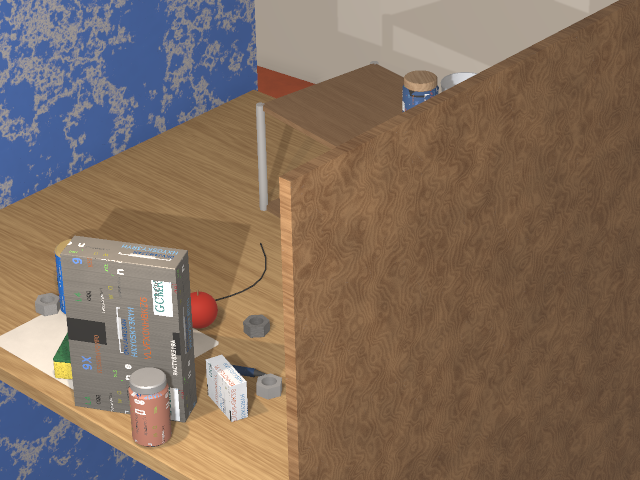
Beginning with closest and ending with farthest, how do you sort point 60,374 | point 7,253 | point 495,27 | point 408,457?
point 408,457
point 60,374
point 7,253
point 495,27

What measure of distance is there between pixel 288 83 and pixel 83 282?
337.1 cm

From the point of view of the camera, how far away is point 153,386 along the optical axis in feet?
9.594

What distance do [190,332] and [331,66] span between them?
3263 millimetres

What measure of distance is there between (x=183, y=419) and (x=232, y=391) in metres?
0.094

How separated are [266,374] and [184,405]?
0.566ft

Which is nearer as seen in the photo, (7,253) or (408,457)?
(408,457)

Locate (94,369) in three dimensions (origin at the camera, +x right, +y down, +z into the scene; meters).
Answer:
(-0.352, 0.202, 3.030)

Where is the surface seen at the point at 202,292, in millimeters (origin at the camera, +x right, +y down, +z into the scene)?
(-197, 88, 3259)

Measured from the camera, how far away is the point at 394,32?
19.551ft

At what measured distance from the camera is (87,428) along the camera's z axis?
3.063 meters

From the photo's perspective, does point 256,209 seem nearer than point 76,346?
No

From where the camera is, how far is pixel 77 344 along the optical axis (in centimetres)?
301.5

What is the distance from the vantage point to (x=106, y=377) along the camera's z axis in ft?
9.946

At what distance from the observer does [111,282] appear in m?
2.937

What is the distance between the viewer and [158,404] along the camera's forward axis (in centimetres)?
293.9

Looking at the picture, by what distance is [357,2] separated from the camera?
19.689 feet

